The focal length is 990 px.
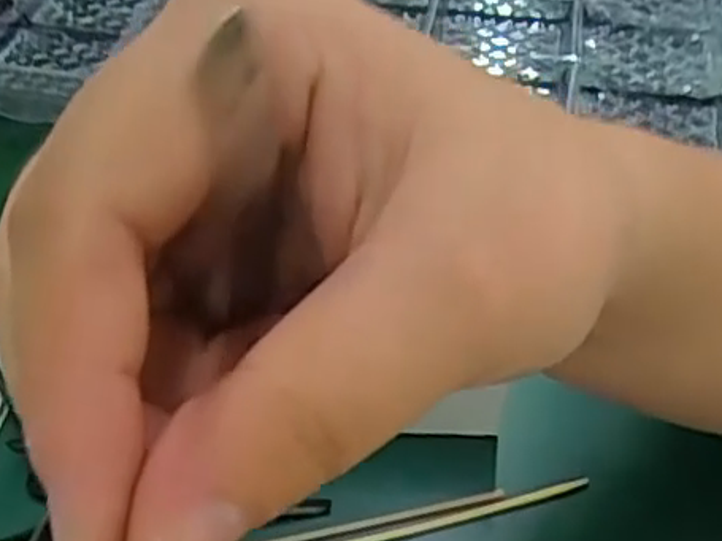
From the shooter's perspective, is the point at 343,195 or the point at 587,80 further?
the point at 587,80

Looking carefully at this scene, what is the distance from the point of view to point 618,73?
1.548ft

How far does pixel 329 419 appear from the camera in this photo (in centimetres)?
12.0

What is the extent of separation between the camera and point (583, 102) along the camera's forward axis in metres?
0.459

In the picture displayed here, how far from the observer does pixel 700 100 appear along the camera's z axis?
18.01 inches

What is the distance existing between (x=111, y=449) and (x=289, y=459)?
0.069 ft

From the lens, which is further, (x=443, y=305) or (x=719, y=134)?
(x=719, y=134)

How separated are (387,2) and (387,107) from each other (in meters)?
0.424

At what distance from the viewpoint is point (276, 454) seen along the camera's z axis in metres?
0.118

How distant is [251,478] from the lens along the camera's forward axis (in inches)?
4.60

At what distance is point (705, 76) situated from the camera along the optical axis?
1.537 ft

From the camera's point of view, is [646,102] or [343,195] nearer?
[343,195]

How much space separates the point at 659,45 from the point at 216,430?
0.431 metres

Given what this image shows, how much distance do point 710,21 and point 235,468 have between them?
0.453 m

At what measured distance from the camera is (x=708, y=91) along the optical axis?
462mm

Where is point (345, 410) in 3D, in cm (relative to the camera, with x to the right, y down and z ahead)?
(-0.2, 1.7, 12.0)

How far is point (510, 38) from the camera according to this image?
49.6 cm

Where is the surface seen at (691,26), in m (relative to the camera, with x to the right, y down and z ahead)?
(0.166, -0.124, 0.504)

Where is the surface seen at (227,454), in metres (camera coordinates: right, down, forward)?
(-0.016, 0.022, 0.117)

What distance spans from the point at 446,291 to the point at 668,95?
1.199 feet

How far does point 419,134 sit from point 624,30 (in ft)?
1.311
